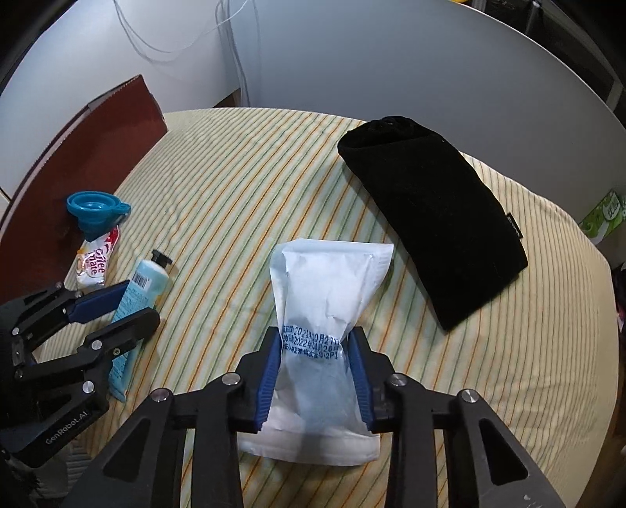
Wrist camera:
i need the depth for the tube located at (151, 279)
[mm] Digits only. 129
How much distance separates the camera from the white sealed packet located at (333, 281) (mm)? Digits only. 121
Determine the distance from the tube located at (151, 279) to the white sealed packet located at (333, 281). [mm] Digits only. 114
Is the spot at pixel (394, 306) less than 170 millimeters out from the lens? Yes
Which is farther from the spot the photo was taken from, the spot at pixel (193, 395) or the black soft pouch located at (427, 219)? black soft pouch located at (427, 219)
Checking: how far is the spot at pixel (448, 423) from my camera right now (mm)? Digits only. 60
distance camera the spot at pixel (200, 343)
[mm] Digits only. 129
For the spot at pixel (214, 96) and the spot at pixel (362, 427), whose distance to the camera is larger? spot at pixel (214, 96)
